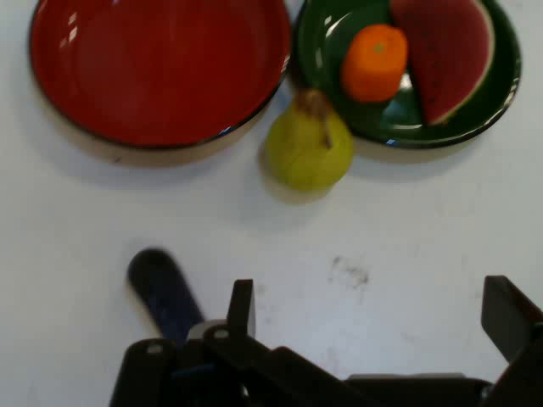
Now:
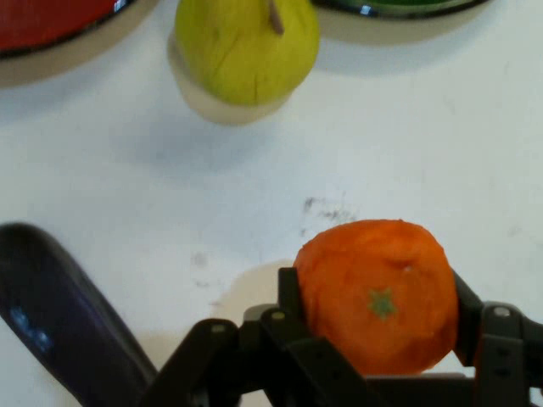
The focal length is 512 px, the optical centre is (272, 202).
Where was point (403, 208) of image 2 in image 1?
[403, 270]
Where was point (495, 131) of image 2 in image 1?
[471, 226]
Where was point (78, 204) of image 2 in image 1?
[190, 243]
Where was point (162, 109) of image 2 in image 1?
[249, 190]
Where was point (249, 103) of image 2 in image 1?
[306, 188]
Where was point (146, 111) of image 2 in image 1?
[239, 190]
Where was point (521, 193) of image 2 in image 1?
[487, 270]
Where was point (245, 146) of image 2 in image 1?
[299, 218]
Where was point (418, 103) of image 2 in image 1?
[418, 202]
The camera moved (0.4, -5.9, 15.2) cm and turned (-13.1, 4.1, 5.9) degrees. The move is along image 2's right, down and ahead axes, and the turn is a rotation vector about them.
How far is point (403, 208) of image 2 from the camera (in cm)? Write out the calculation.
Same point in image 1: (403, 270)
Lens distortion: small
Without the rotation = (403, 270) rotated by (13.1, -4.1, -5.9) degrees = (365, 141)
Disparity in y = 141 - 208 = -67 px
Pixels from centre = 141 - 202 = -61 px
Depth = (focal length × move down - pixels from centre × move ahead) / disparity = (512 × (-5.9) - (-61) × 15.2) / (-67) = (-3020.8 - (-927.2)) / (-67) = -2093.6 / (-67) = 31.2 cm
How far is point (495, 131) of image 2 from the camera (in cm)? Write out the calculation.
Same point in image 1: (471, 226)
Lens distortion: small
Without the rotation = (471, 226) rotated by (13.1, -4.1, -5.9) degrees = (429, 90)
Disparity in x = 429 - 495 = -66 px
Pixels from centre = 429 - 272 = 157 px
Depth = (focal length × move right - pixels from centre × move ahead) / disparity = (512 × 0.4 - 157 × 15.2) / (-66) = (204.8 - 2386.4) / (-66) = -2181.6 / (-66) = 33.1 cm
